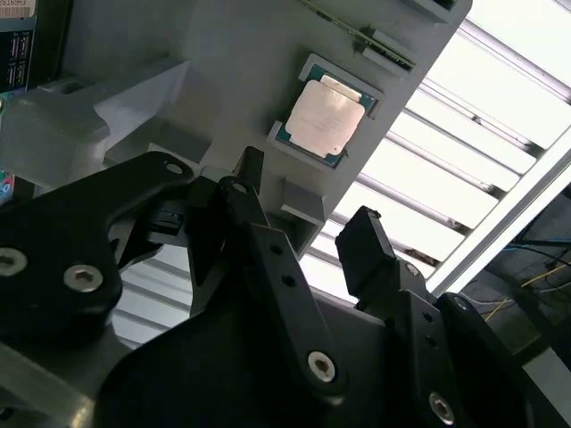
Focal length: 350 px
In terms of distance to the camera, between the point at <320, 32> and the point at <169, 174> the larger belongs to the point at <320, 32>.
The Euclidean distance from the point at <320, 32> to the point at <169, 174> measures 16 cm.
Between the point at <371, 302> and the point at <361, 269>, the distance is 2 cm.
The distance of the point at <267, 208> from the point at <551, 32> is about 22 cm.
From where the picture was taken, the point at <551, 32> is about 22 cm away.
